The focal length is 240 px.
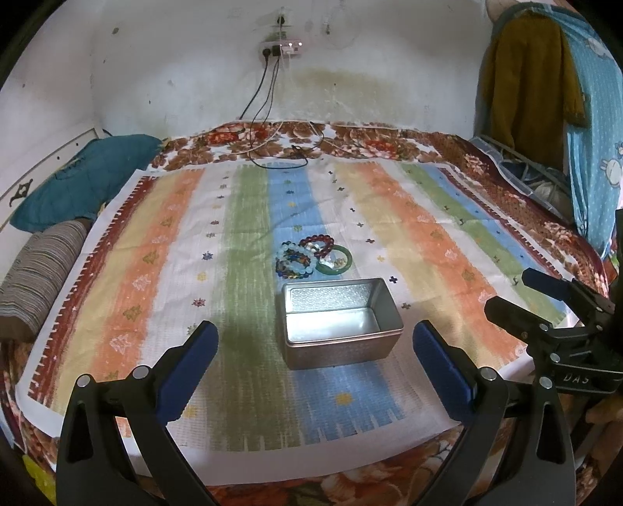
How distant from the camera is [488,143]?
1.003 m

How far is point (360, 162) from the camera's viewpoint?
825 mm

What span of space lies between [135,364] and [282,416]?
0.217 m

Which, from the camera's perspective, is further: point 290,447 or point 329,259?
point 329,259

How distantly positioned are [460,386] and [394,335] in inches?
8.30

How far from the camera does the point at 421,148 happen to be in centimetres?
96.9

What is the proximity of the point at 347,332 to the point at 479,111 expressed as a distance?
149.7cm

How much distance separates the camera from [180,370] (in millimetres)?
72

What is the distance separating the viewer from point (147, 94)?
2.303 feet

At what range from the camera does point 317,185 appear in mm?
665

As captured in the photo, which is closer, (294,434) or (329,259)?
(294,434)

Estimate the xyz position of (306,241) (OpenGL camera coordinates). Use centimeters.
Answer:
(-1.8, 3.0, -47.5)

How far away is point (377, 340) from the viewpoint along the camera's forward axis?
0.862 feet

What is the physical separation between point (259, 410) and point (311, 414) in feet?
0.197

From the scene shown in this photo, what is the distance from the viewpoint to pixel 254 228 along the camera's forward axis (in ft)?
1.642

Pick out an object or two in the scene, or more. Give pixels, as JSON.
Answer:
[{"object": "green bangle", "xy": [337, 262]}, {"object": "teal pillow", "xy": [78, 180]}, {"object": "striped bolster", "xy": [37, 272]}, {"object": "pale blue bead bracelet", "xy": [296, 262]}, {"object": "dark red bead bracelet", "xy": [319, 245]}]

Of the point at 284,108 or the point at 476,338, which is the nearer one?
the point at 476,338

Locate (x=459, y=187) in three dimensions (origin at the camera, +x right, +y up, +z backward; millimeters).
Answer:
(575, 279, -807)
